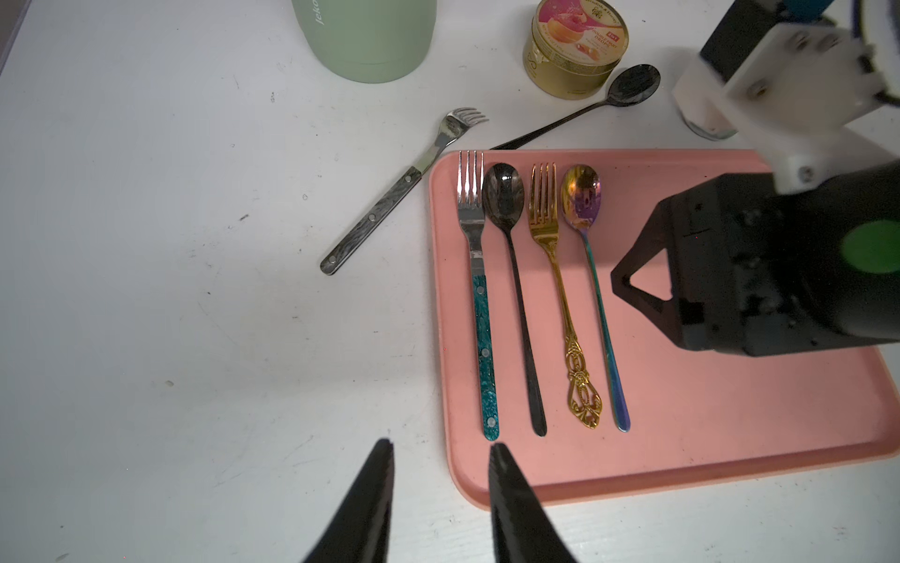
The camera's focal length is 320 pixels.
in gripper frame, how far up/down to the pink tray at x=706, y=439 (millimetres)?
Down: 130 mm
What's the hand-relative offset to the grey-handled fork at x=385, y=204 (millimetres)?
Left: 50 mm / up: 17 mm / forward: 203 mm
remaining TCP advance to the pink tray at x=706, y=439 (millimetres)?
103 mm
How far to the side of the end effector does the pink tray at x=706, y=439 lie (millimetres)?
Right: 205 mm
